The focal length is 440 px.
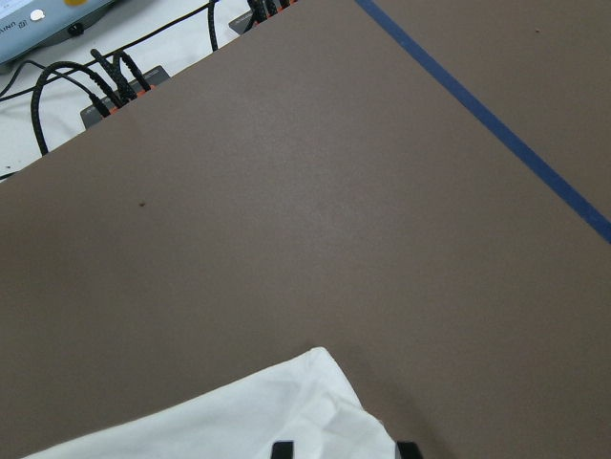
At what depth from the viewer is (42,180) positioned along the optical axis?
0.307m

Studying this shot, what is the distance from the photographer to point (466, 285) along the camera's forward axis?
0.811ft

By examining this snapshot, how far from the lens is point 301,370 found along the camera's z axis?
23.7 cm

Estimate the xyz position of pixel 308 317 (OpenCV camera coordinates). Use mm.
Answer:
(1, 51, 250)

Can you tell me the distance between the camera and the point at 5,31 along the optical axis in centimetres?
46.0

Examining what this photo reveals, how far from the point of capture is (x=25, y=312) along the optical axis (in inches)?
10.67

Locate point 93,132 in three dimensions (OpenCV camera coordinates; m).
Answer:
(-0.154, -0.069, 0.319)

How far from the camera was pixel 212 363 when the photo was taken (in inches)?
9.71

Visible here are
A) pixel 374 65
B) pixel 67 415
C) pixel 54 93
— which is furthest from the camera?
pixel 54 93

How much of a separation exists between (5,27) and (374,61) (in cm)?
40.3

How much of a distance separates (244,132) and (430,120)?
12.4 cm

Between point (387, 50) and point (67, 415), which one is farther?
point (387, 50)

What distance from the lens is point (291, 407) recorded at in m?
0.232

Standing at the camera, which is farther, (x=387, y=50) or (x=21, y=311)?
(x=387, y=50)

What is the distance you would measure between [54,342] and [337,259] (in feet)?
0.573

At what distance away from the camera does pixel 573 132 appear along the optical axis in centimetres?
27.5

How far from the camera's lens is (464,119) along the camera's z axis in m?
0.288

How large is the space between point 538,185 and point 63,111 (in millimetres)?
438

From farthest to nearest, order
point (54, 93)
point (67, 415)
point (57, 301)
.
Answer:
point (54, 93) → point (57, 301) → point (67, 415)

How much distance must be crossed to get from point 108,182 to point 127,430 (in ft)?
0.520

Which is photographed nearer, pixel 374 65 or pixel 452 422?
pixel 452 422

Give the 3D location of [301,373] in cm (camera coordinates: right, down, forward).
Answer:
(-0.3, 7.8, 23.7)

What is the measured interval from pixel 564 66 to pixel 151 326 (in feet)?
1.028
